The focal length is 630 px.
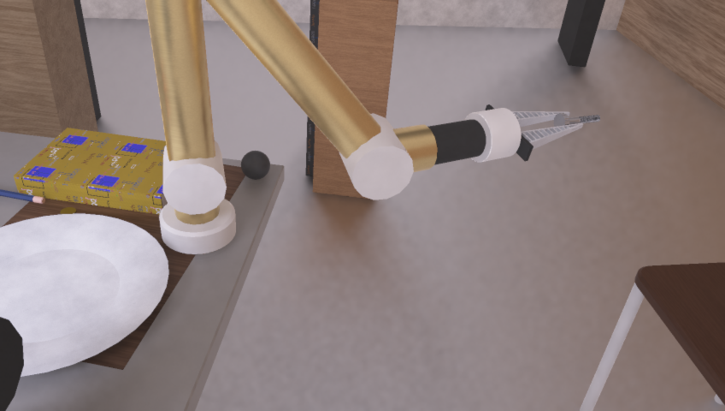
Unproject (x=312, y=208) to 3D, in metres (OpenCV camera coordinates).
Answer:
(-0.176, 0.011, 2.201)

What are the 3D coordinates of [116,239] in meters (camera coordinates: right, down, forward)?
(-0.305, 0.042, 0.779)

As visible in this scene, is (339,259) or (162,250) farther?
(339,259)

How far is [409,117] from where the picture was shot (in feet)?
9.29

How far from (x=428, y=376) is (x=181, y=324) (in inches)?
41.72

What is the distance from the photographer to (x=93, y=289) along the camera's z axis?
0.71m

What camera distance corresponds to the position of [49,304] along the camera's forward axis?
0.69 m

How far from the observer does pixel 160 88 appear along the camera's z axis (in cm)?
68.2

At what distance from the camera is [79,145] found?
3.011ft

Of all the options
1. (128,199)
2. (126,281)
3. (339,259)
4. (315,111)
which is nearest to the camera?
(315,111)

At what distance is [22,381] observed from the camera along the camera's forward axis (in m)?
0.61

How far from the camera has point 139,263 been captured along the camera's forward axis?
746 millimetres

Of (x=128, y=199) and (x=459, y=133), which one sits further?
(x=128, y=199)

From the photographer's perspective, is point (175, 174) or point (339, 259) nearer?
point (175, 174)

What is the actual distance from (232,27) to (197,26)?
4.2 centimetres

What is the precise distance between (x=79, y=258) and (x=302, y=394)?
91.3 centimetres

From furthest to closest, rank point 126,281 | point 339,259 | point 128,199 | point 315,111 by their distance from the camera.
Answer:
point 339,259 > point 128,199 > point 126,281 > point 315,111

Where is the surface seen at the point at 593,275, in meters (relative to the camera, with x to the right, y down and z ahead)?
(0.745, 0.224, 2.018)

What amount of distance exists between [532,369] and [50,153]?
1296mm

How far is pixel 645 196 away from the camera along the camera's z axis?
2.43 m

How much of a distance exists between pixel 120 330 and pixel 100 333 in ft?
0.07

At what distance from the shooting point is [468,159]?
2.56 meters

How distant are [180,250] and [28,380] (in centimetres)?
22.5
